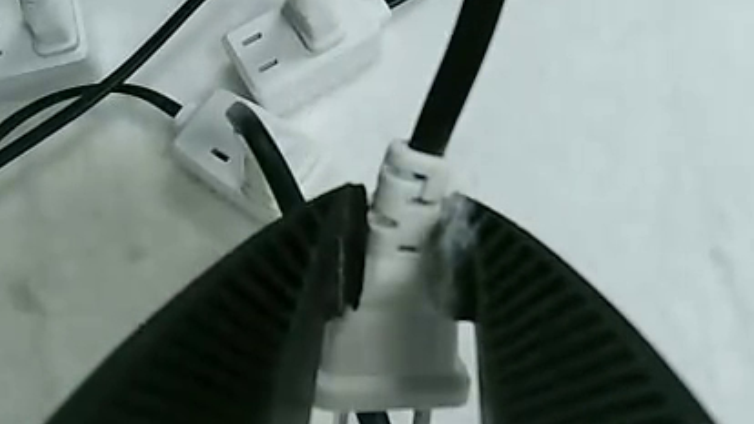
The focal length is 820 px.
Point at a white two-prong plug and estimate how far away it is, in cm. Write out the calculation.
Location: (306, 48)
Opposite edges: (267, 13), (354, 75)
Size in pixels = sqrt((354 - 267)^2 + (75 - 13)^2) = 107 px
Real size ≈ 3.6 cm
Distance from the camera = focal length * real size / size in pixels = 820 * 3.6 / 107 = 27.6 cm
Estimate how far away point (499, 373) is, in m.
0.096
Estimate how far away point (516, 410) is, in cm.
9.0
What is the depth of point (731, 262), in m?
0.255
